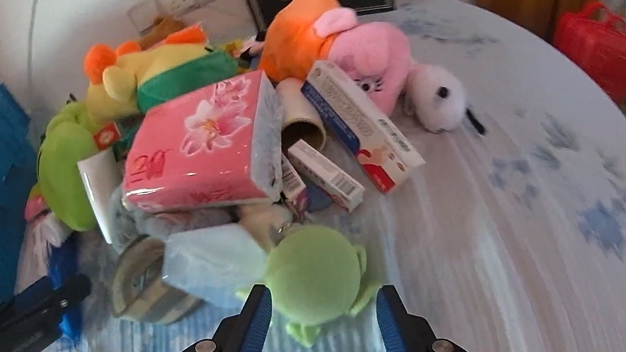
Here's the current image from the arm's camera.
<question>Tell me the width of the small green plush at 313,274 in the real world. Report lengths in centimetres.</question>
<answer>6.0cm</answer>
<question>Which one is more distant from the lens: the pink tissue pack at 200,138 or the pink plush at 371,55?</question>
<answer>the pink plush</answer>
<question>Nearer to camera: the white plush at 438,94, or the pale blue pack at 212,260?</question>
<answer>the pale blue pack</answer>
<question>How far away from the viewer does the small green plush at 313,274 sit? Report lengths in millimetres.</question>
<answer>160mm</answer>
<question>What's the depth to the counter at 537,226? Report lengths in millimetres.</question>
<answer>196mm</answer>
